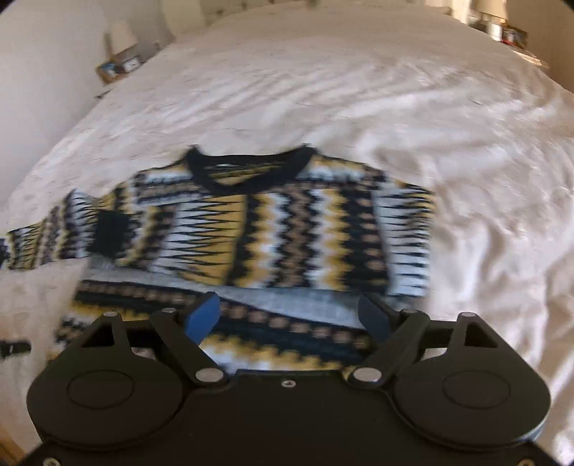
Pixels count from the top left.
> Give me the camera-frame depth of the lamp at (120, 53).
123.1 centimetres
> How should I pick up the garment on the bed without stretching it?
Support it from underneath with a broad, gentle grip rather than pulling on a sleeve or the neckline.
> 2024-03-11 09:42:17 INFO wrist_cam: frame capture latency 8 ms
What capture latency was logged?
8 ms
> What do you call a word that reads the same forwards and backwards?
A palindrome
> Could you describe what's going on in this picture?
A patterned top in dark, yellow and grey tones lies partly folded on a bed with white covers. A black gripper with blue pads reaches in from the bottom of the view. Lamps can be seen in the background on both sides of the room.
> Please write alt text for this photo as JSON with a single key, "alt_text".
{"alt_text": "A black gripper with blue pads in front of a partly folded patterned sweater on a white bed"}
